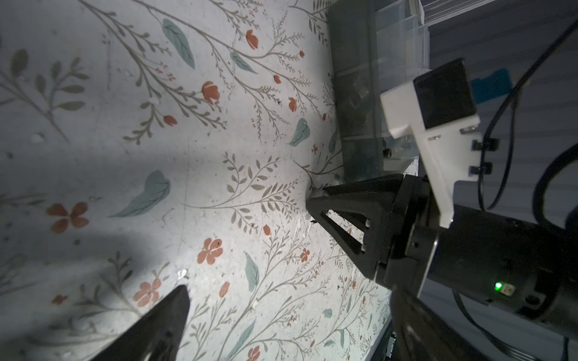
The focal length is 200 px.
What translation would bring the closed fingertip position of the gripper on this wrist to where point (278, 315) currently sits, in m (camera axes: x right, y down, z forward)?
(-0.009, 0.061, 0.086)

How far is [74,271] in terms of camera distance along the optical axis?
8.6 centimetres

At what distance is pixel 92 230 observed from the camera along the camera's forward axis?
3.51 inches

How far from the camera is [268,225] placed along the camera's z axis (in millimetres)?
168

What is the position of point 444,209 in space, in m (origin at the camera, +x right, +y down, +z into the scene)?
(0.097, 0.017, 0.126)

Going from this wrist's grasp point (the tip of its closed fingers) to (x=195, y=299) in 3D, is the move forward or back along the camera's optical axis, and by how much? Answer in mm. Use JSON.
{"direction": "forward", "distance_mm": 31}

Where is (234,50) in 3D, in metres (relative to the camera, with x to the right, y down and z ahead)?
(-0.037, -0.082, 0.136)

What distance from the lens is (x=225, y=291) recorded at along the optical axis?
0.459 feet

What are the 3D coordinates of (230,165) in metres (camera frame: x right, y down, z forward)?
(-0.040, -0.009, 0.138)

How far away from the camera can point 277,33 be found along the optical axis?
164 millimetres

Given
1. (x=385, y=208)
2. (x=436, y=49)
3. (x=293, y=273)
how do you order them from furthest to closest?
1. (x=436, y=49)
2. (x=293, y=273)
3. (x=385, y=208)

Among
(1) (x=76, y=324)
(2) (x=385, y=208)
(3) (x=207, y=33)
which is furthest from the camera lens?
(2) (x=385, y=208)

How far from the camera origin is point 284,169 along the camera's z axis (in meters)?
0.178

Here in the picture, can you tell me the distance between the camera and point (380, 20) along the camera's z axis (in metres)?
0.241

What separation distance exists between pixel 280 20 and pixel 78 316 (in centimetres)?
21.2

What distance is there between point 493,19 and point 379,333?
0.758 metres

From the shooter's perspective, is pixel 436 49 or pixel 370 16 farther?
pixel 436 49

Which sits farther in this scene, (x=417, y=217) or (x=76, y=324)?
(x=417, y=217)

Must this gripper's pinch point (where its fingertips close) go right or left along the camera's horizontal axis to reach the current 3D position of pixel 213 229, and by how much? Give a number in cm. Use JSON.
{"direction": "left", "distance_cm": 4.8}

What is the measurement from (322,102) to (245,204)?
0.443 feet

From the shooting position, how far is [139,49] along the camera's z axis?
3.86 inches

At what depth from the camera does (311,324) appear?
222 millimetres

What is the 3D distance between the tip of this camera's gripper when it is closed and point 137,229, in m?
0.080

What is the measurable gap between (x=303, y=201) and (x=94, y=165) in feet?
0.502

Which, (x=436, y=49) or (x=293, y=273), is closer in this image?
(x=293, y=273)

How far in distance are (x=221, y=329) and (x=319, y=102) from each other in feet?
0.668

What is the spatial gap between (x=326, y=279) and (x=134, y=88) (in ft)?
0.789
